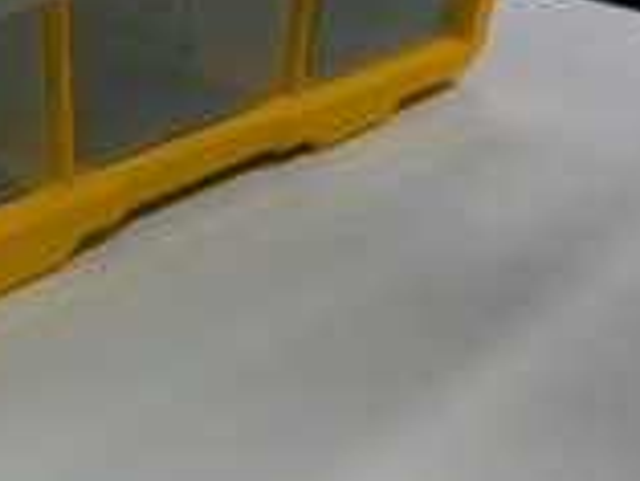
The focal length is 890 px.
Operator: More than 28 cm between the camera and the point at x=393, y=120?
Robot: Yes.
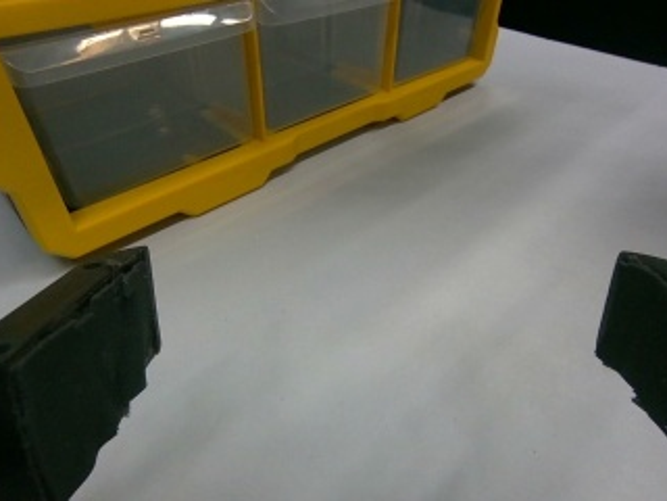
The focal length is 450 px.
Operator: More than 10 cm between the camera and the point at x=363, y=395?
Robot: Yes.
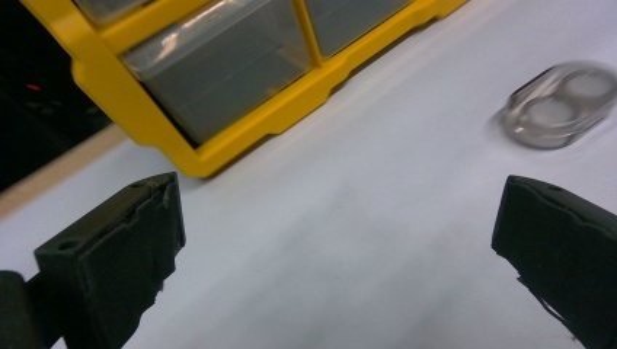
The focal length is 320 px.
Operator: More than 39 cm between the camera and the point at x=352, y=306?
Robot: No.
